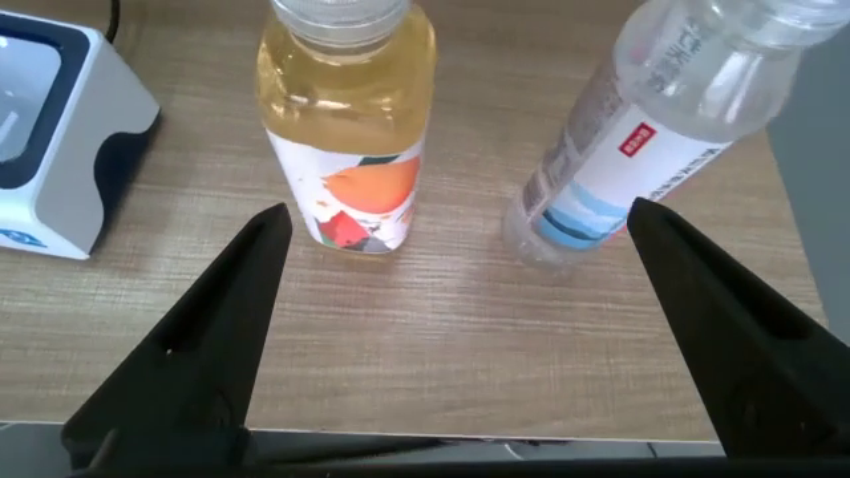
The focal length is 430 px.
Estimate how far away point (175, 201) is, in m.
0.268
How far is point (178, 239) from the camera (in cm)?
25.9
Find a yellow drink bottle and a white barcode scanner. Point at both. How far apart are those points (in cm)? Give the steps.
Yellow drink bottle: at (348, 126), depth ≈ 14.1 cm
White barcode scanner: at (53, 133), depth ≈ 21.3 cm
Difference in the image plane ≈ 16.1 cm
Depth difference = 21.3 - 14.1 = 7.2 cm
Total distance = sqrt(difference in the image plane^2 + depth difference^2) = sqrt(16.1^2 + 7.2^2) = 17.6 cm
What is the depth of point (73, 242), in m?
0.229
